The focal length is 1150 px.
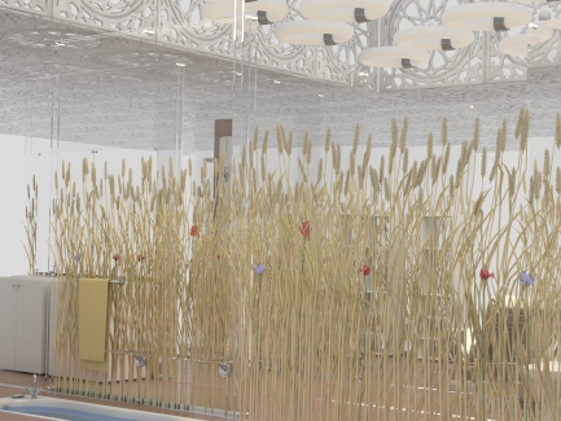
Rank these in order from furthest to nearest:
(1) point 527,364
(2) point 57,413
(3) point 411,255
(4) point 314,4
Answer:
(2) point 57,413, (4) point 314,4, (3) point 411,255, (1) point 527,364

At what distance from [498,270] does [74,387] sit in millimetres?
4063

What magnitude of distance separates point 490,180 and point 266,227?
1191mm

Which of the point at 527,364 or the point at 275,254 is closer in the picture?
the point at 527,364

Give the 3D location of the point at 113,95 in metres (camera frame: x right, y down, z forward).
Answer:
(-1.18, -0.82, 8.08)

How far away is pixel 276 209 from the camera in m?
5.73

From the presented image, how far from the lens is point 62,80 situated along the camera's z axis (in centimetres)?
836

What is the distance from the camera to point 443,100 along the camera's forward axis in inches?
207

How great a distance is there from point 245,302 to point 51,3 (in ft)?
12.5

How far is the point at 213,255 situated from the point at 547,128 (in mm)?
3039

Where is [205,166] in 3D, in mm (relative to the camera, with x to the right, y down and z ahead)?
(-497, -290, 7583)

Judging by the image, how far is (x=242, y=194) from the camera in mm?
5855

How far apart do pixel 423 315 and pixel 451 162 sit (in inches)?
27.4

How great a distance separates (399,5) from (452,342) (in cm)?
155

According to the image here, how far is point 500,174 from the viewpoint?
5092 mm

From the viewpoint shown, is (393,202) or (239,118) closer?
(393,202)

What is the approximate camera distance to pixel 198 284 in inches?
298

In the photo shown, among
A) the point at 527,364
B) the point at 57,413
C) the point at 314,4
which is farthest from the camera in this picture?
the point at 57,413

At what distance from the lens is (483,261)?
512 cm

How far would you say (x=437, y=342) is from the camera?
5.22m

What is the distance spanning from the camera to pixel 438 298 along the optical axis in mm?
5228

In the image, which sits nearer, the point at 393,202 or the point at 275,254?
the point at 393,202

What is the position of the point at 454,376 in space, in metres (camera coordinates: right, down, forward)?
(0.76, 0.73, 5.17)
